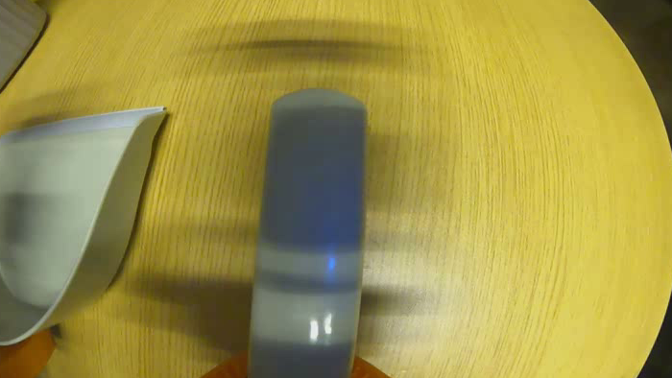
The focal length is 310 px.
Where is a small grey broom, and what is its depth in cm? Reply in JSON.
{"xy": [308, 240], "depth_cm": 9.3}
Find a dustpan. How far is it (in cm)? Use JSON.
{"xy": [47, 221], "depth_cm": 16.8}
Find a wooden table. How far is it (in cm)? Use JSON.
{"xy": [524, 192], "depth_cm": 13.8}
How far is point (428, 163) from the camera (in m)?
0.146
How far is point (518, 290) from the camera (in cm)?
13.7
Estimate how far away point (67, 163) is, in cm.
16.8
